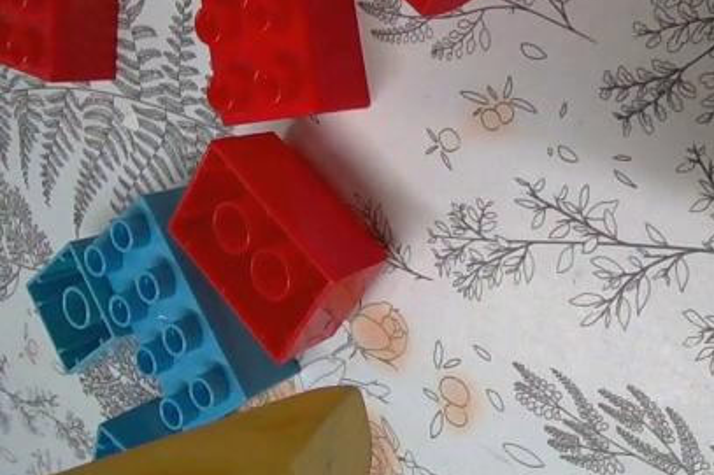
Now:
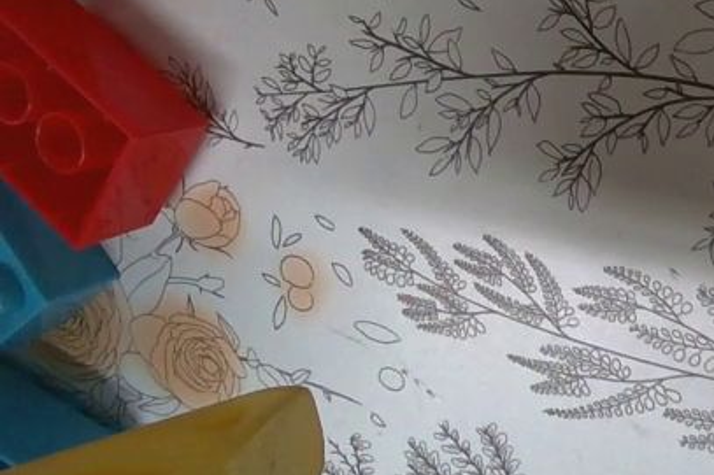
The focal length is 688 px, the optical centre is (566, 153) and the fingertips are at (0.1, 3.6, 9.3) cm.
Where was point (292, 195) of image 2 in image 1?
[454, 325]
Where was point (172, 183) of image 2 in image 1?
[352, 304]
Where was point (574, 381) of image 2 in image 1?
out of view
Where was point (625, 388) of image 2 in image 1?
out of view
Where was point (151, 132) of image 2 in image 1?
[344, 274]
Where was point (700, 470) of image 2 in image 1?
out of view
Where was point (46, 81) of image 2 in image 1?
[262, 222]
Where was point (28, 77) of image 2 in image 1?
[248, 216]
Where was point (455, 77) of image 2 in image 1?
[609, 243]
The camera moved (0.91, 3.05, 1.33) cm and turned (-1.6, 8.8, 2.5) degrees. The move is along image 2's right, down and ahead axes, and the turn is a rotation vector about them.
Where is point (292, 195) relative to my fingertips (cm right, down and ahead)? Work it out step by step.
Match in image 1: (454, 325)
Lens distortion: small
With the camera's turn undone = (454, 325) rotated by (1.6, -8.8, -2.5) degrees = (351, 318)
Shift in y = 318 - 195 = 123 px
Pixels from centre = 318 - 153 = 165 px
Depth = (focal length × move down - pixels from centre × move ahead) / shift = (688 × 3.05 - 165 × 1.33) / 123 = (2098.4 - 219.45) / 123 = 1878.95 / 123 = 15.3 cm
Right of the camera = (x - centre x) × depth / focal length = (292 - 566) × 15.3 / 688 = -6.1 cm
Down from the camera = (y - centre y) × depth / focal length = (195 - 153) × 15.3 / 688 = 0.9 cm
Offset = (right, down, depth) - fingertips = (-6.1, 0.9, 15.3) - (0.1, 3.6, 9.3) = (-6.2, -2.7, 6.0) cm
Is that point where the fingertips would close? no
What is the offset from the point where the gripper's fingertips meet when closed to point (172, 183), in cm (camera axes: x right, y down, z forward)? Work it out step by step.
Match in image 1: (352, 304)
Lens distortion: small
With the camera's turn undone = (352, 304) rotated by (1.6, -8.8, -2.5) degrees = (238, 305)
Shift in y = 305 - 183 = 122 px
Pixels from centre = 305 - 153 = 152 px
Depth = (focal length × move down - pixels from centre × move ahead) / shift = (688 × 3.05 - 152 × 1.33) / 122 = (2098.4 - 202.16) / 122 = 1896.24 / 122 = 15.5 cm
Right of the camera = (x - centre x) × depth / focal length = (172 - 566) × 15.5 / 688 = -8.9 cm
Down from the camera = (y - centre y) × depth / focal length = (183 - 153) × 15.5 / 688 = 0.7 cm
Offset = (right, down, depth) - fingertips = (-8.9, 0.7, 15.5) - (0.1, 3.6, 9.3) = (-9.0, -2.9, 6.2) cm
Is that point where the fingertips would close? no
